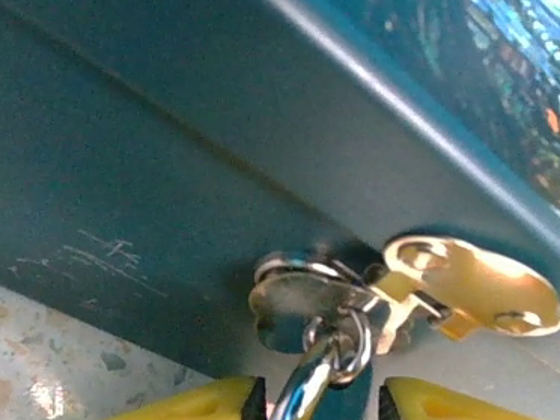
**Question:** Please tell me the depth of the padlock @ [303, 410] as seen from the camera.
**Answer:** Its depth is about 68 mm.

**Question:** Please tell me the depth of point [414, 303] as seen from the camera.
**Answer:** Its depth is about 63 mm.

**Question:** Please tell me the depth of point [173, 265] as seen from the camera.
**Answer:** Its depth is about 74 mm.

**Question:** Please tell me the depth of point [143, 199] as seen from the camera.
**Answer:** Its depth is about 64 mm.

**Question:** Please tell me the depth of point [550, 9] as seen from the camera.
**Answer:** Its depth is about 69 mm.

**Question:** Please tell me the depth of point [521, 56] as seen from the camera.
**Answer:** Its depth is about 58 mm.

